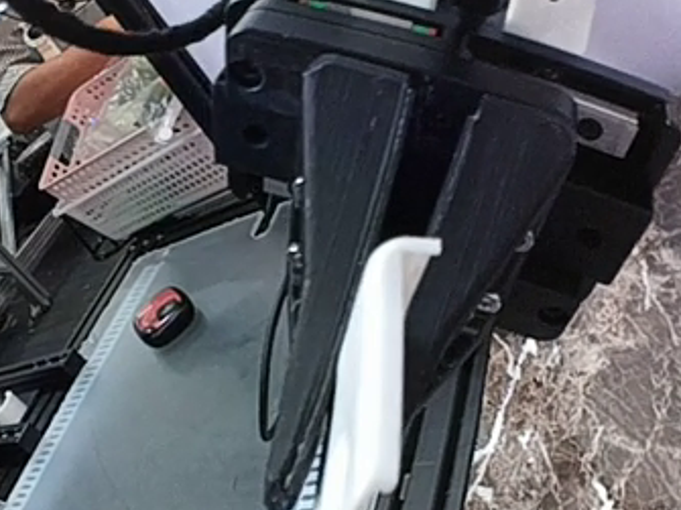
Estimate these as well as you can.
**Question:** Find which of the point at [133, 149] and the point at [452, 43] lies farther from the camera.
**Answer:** the point at [133, 149]

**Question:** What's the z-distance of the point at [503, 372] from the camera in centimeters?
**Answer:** 44.0 cm

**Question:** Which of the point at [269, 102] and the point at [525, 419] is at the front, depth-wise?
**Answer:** the point at [269, 102]

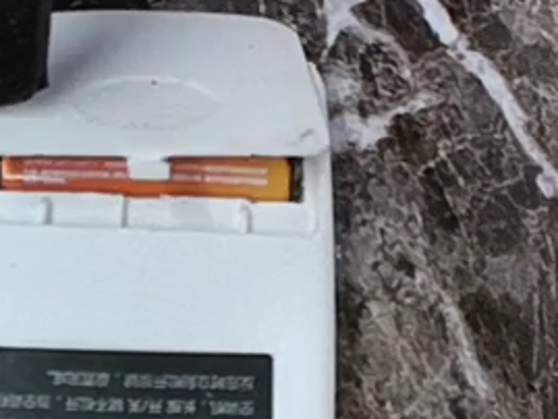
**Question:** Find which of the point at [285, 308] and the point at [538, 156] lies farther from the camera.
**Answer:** the point at [538, 156]

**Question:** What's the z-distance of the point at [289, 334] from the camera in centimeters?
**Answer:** 9.2 cm

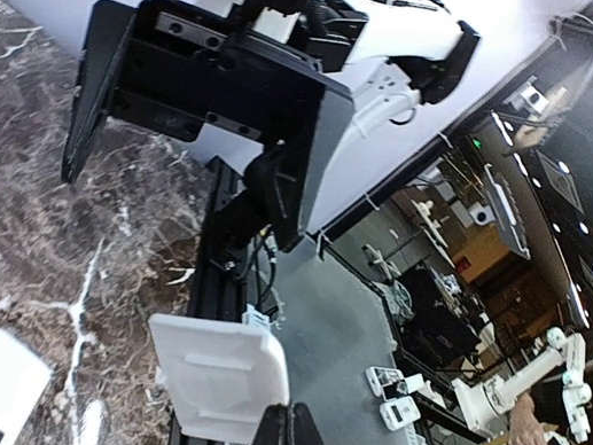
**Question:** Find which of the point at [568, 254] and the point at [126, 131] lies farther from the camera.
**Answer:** the point at [568, 254]

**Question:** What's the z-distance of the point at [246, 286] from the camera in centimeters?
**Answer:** 53.7 cm

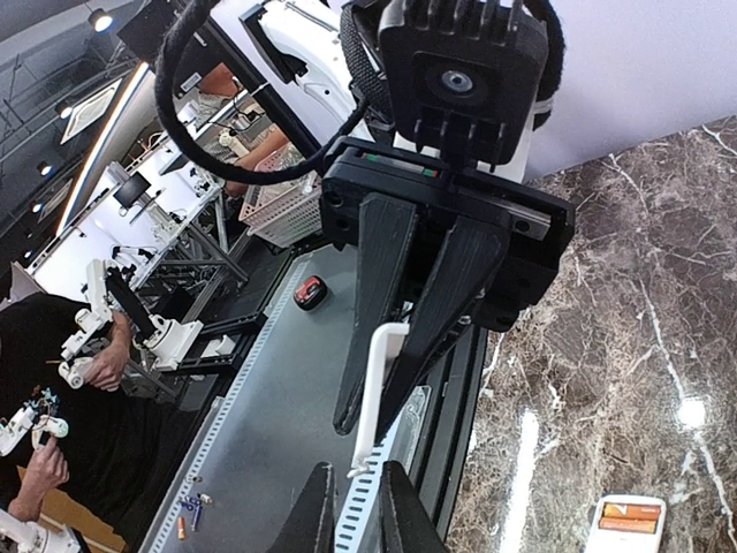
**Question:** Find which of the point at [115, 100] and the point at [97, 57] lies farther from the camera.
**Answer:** the point at [115, 100]

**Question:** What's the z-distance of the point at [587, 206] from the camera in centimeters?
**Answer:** 46.1 cm

